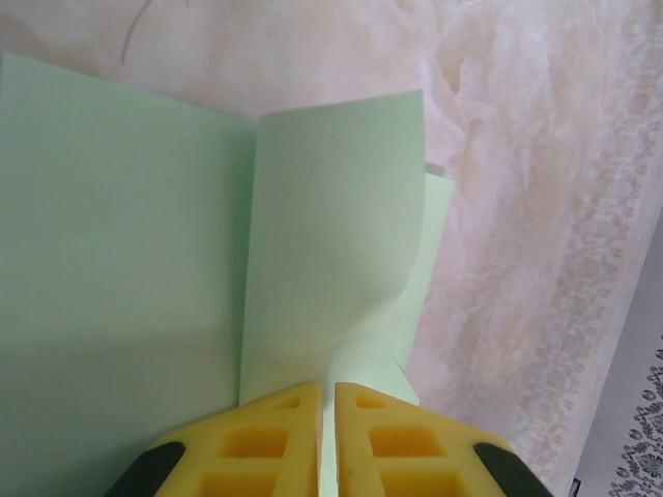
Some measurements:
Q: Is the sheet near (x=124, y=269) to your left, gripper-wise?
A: Yep
